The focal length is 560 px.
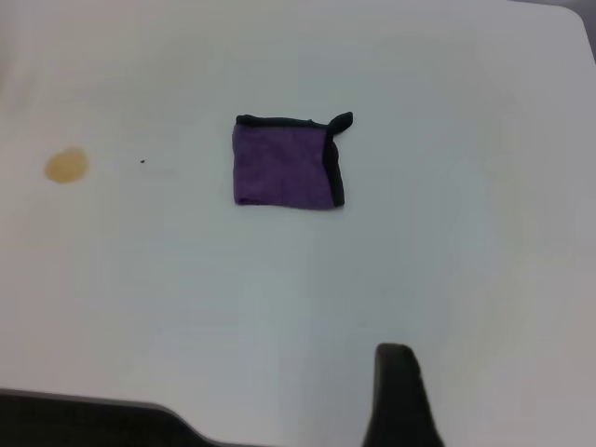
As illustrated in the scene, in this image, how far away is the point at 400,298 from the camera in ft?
1.715

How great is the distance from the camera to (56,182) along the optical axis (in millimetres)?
572

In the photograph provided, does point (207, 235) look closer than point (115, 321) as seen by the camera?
No

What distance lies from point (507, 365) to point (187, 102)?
42.5 centimetres

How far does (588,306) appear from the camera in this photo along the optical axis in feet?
1.734

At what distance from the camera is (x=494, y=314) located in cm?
52.0

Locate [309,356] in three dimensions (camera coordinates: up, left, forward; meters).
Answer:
(-0.110, -0.014, 0.489)

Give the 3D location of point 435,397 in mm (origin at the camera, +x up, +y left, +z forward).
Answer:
(-141, -119, 477)

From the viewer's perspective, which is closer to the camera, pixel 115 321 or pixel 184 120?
pixel 115 321

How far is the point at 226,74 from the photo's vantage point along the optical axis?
0.665 meters

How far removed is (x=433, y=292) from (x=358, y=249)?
0.081 m

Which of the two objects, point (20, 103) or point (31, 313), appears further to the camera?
point (20, 103)

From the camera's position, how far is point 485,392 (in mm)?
481

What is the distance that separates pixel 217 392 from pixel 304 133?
28.7cm

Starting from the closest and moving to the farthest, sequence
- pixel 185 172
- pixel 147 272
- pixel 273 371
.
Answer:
pixel 273 371 → pixel 147 272 → pixel 185 172

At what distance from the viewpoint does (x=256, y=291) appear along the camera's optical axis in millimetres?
519

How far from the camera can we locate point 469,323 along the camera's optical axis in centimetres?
51.3

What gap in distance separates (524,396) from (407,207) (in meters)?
0.205

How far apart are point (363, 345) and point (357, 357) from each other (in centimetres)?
1.3

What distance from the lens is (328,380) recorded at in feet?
1.572

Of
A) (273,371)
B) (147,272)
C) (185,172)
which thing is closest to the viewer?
(273,371)

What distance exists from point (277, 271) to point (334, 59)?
0.978 ft

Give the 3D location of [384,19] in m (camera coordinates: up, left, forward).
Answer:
(0.269, -0.117, 0.731)
